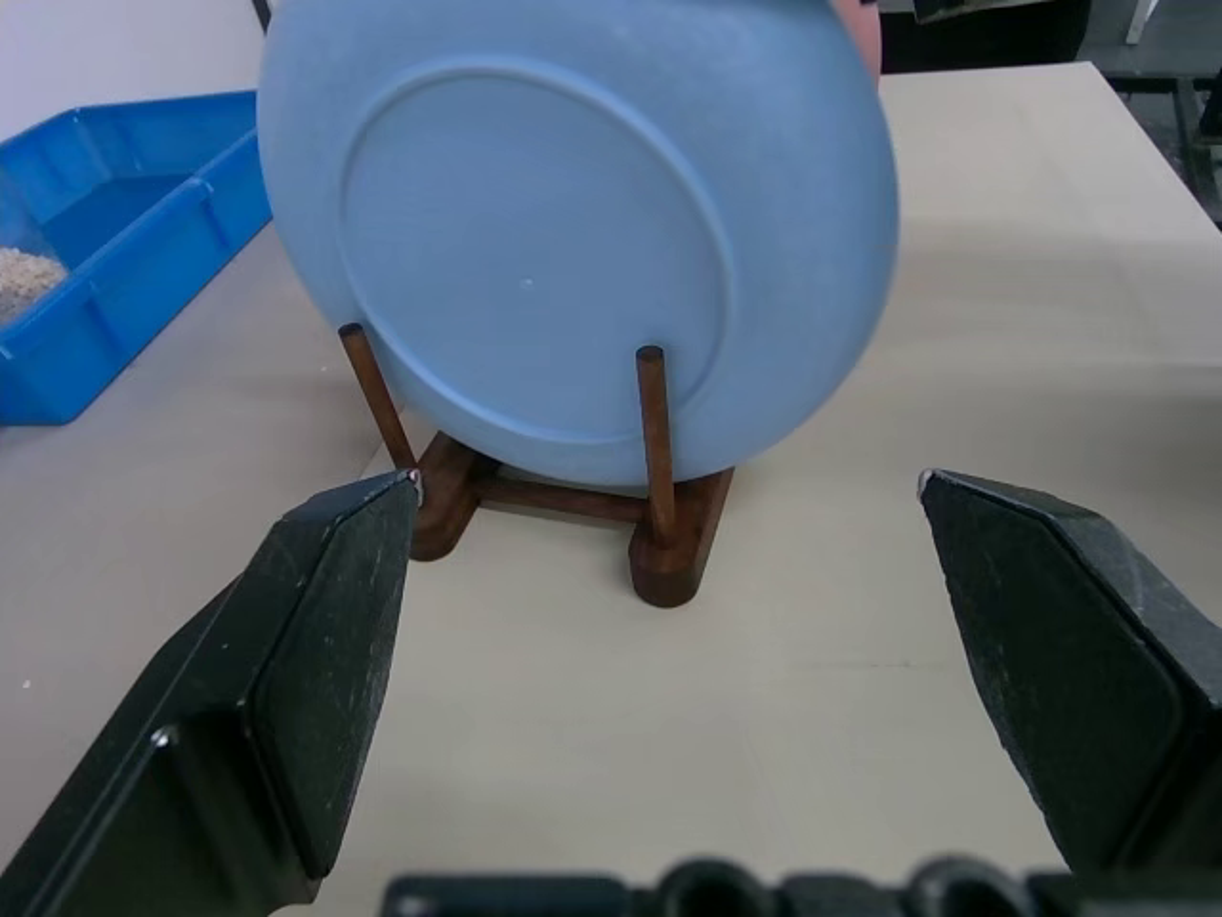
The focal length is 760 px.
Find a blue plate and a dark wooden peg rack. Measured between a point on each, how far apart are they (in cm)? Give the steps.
Blue plate: at (537, 190), depth ≈ 18.6 cm
Dark wooden peg rack: at (676, 520), depth ≈ 25.6 cm
Gap in the image plane ≈ 9.6 cm
Depth gap = 25.6 − 18.6 = 7.0 cm
Straight-line distance = √(gap in the image plane² + depth gap²) = √(9.6² + 7.0²) = 11.9 cm
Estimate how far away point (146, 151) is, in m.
0.635
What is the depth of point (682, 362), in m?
0.209
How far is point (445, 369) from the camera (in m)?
0.238
